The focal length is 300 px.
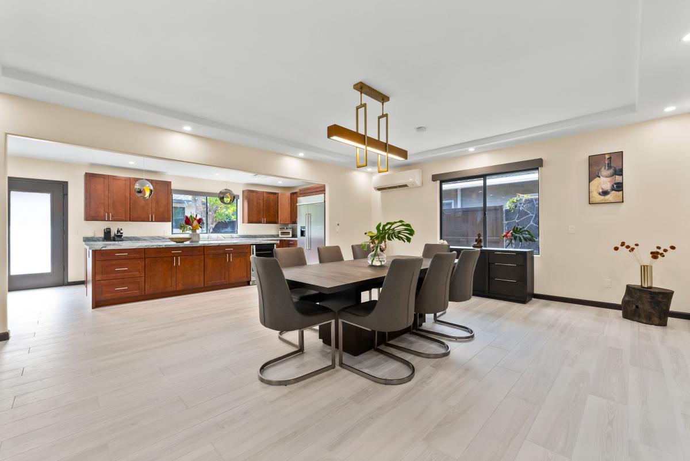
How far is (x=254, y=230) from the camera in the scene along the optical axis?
8.24 meters

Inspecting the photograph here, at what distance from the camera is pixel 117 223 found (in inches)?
247

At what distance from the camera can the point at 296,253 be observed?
365cm

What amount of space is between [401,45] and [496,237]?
4.02 meters

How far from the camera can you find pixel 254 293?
16.9ft

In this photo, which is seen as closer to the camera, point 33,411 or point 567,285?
point 33,411

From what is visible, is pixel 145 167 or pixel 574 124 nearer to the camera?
pixel 574 124

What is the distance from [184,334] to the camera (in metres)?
3.13

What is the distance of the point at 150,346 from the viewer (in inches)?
110

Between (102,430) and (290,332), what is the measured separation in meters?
1.78

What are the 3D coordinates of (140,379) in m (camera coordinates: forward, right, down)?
(2.20, -1.52, 1.11)

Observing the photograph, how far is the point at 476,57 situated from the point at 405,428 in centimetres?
285

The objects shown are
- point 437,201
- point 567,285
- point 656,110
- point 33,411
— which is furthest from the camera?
point 437,201

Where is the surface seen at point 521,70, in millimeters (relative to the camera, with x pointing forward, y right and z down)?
(2746, 1645, -1487)

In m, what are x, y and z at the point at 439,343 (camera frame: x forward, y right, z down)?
(2.82, 0.90, 1.08)

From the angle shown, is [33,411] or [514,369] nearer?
[33,411]

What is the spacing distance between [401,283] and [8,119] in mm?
4134

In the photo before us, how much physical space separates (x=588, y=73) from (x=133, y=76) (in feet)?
14.2

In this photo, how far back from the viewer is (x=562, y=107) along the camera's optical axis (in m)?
3.59

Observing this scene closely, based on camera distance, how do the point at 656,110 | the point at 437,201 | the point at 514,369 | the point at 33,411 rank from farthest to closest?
the point at 437,201
the point at 656,110
the point at 514,369
the point at 33,411

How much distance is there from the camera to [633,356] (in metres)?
2.55

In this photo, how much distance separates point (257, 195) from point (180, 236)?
114 inches

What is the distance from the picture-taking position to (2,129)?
9.52 feet
